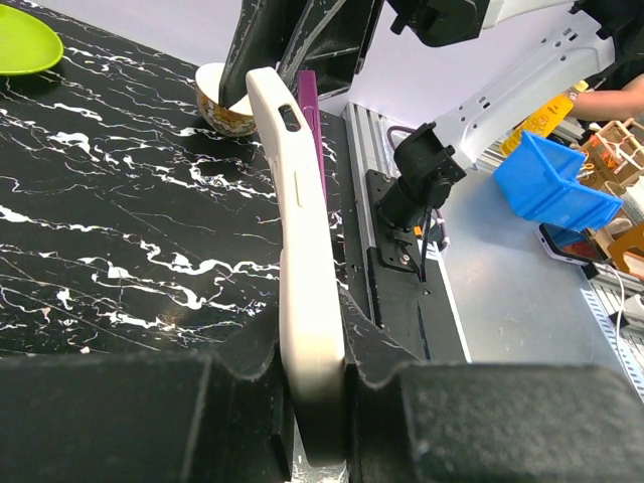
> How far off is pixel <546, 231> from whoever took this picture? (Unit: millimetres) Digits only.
790
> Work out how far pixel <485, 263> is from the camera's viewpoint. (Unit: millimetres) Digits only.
657
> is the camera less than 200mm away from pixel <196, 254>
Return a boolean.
False
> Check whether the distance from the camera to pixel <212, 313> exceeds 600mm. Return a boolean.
False
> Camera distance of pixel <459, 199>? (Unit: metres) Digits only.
0.750
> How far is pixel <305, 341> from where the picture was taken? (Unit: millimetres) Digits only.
80
